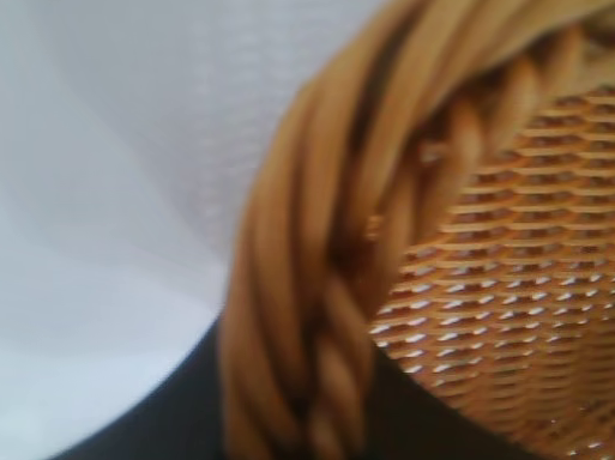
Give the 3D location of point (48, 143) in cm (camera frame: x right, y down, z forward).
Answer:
(-7.5, -2.5, 17.7)

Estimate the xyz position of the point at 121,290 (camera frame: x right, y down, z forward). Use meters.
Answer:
(-0.061, 0.020, 0.202)

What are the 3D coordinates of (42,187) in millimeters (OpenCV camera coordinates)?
(-78, -13, 181)

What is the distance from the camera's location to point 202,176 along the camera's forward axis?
19.6 centimetres

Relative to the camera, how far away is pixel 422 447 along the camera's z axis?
0.067 meters

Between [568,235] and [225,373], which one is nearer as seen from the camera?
[225,373]

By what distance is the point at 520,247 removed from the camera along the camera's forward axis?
163 millimetres

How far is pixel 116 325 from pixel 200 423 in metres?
0.142

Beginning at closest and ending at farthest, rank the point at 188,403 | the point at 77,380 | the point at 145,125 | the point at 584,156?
the point at 188,403
the point at 584,156
the point at 145,125
the point at 77,380

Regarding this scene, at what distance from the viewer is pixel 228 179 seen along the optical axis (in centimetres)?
19.9

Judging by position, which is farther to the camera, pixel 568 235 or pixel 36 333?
pixel 36 333

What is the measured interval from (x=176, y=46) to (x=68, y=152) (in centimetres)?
4.4

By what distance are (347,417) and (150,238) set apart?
0.135 metres

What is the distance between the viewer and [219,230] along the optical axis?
0.205 m

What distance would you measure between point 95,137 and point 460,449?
0.147 m

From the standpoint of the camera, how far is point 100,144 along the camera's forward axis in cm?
18.2

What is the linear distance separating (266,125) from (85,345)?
0.094 m

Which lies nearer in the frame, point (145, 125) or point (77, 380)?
point (145, 125)

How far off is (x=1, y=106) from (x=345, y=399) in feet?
0.451

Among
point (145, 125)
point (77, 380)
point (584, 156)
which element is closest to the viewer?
point (584, 156)

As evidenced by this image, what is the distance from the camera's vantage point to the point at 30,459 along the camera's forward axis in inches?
8.41

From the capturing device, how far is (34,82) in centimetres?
16.9

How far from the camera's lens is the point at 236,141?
195mm
